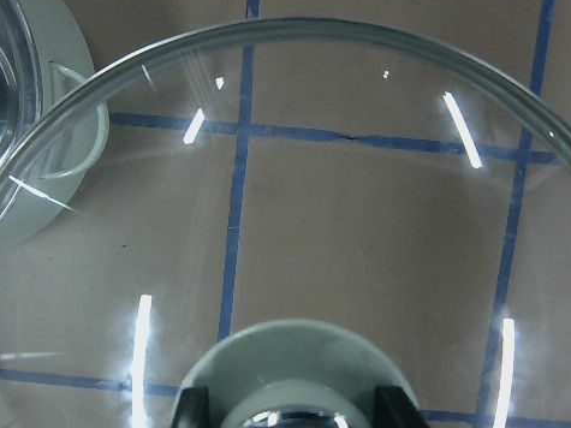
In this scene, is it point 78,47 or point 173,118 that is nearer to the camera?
point 78,47

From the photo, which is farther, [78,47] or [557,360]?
[557,360]

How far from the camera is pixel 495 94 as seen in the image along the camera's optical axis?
0.198 metres

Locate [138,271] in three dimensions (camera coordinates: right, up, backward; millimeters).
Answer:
(-128, -50, -480)

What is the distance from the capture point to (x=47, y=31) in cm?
34.7

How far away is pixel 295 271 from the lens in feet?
1.592

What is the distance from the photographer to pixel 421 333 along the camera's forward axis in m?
0.498

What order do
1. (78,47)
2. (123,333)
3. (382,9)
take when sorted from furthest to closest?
(123,333) → (382,9) → (78,47)

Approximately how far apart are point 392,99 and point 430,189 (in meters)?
0.083

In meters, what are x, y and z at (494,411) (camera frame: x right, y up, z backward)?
(0.188, -0.178, -0.510)

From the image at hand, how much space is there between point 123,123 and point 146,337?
0.620ft

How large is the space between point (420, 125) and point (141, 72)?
319 millimetres

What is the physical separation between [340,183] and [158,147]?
0.158 m

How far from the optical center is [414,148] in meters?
0.474

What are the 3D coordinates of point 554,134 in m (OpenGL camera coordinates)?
(0.092, 0.027, -0.195)

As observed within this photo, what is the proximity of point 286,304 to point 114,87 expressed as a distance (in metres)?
0.325

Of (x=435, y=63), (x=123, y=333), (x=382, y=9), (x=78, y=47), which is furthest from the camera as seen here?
(x=123, y=333)

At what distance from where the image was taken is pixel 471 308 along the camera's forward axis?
496 millimetres

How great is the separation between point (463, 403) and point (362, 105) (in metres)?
0.281

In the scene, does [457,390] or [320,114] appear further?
[457,390]

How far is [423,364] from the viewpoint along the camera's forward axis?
1.647 feet

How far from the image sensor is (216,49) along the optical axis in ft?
0.661

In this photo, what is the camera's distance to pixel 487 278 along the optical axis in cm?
49.2
